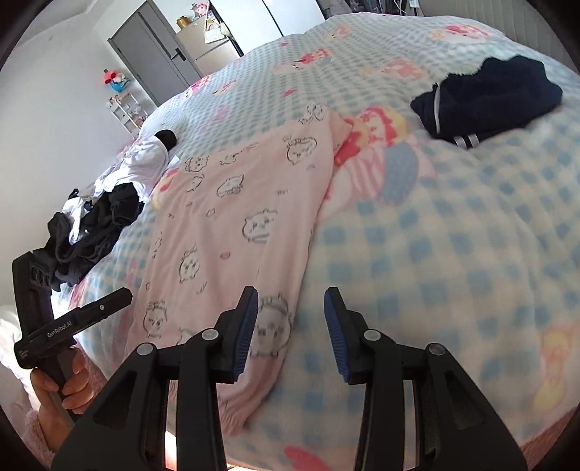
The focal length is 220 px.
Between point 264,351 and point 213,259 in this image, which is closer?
point 264,351

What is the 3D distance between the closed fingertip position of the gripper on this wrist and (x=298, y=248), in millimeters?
50

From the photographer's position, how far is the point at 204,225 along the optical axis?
236 mm

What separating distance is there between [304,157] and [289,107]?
20.1 centimetres

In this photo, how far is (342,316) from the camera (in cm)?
9.0

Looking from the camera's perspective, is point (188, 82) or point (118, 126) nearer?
point (118, 126)

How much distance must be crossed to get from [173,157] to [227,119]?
0.165m

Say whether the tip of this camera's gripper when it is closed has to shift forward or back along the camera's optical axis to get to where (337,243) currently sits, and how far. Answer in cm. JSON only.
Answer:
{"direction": "forward", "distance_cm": 2.8}

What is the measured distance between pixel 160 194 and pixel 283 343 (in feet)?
1.264

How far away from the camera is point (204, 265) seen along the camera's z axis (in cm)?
20.1

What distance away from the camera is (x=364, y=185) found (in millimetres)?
183

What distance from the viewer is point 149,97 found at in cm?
218.5

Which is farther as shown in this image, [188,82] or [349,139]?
[188,82]

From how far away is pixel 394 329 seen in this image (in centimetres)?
10.8

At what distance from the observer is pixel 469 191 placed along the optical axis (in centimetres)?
12.3

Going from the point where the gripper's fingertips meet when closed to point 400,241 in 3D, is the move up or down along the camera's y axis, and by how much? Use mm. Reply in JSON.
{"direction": "up", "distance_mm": 33}

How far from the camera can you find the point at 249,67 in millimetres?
728

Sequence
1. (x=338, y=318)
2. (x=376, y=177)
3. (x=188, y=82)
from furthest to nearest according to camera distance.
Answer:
(x=188, y=82), (x=376, y=177), (x=338, y=318)

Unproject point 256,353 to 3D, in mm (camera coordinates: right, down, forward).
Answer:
(-22, 81, 137)

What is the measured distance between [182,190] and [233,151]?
0.099m

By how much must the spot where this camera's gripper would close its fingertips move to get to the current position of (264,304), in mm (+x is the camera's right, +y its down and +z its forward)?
(-18, 13, 27)

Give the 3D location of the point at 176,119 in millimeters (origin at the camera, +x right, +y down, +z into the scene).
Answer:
(-490, -512, 792)

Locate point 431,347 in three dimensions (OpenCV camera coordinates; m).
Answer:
(0.054, 0.042, 0.063)

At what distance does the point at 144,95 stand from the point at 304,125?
10.573 ft

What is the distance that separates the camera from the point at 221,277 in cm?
18.8

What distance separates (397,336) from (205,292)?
0.153 metres

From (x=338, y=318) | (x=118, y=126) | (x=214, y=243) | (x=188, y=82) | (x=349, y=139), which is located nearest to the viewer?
(x=338, y=318)
